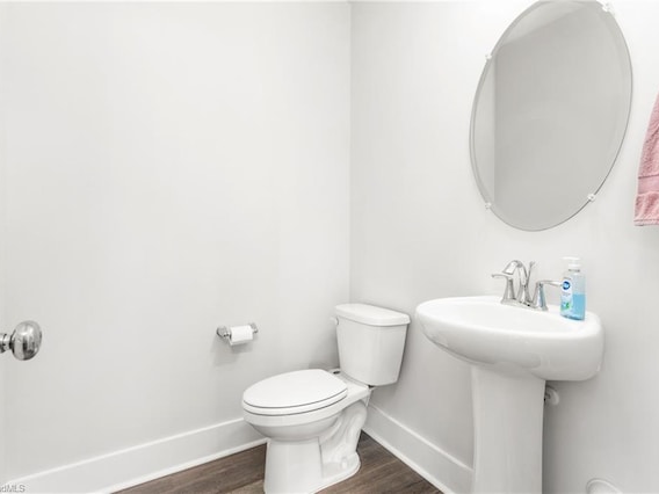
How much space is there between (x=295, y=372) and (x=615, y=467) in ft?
3.95

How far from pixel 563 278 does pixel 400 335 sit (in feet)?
2.61

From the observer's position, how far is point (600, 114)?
3.37 ft

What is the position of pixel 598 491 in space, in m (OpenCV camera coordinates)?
(0.80, 0.72, 1.01)

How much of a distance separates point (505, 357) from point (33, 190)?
174cm

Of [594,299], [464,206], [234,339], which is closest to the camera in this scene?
[594,299]

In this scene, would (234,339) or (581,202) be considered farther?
(234,339)

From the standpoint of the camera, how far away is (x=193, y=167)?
169 centimetres

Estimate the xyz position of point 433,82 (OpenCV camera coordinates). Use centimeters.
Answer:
(47, -74, 157)

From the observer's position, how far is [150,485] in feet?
5.13

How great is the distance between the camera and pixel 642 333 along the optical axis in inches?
36.6

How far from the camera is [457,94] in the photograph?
145cm

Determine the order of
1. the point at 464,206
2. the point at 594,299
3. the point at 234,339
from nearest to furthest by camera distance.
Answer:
the point at 594,299, the point at 464,206, the point at 234,339

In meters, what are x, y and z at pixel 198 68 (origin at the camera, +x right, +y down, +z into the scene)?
(-0.61, -0.84, 1.70)

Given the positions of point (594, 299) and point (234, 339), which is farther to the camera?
point (234, 339)

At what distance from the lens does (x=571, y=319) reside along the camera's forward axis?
3.24ft

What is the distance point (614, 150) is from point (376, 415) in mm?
1620

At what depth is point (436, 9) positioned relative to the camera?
156 cm

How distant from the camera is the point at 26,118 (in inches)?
54.8

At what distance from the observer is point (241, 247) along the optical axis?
181 cm

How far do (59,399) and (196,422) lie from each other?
0.56 meters

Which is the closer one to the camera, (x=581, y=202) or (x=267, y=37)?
(x=581, y=202)

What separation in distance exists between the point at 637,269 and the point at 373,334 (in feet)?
3.35
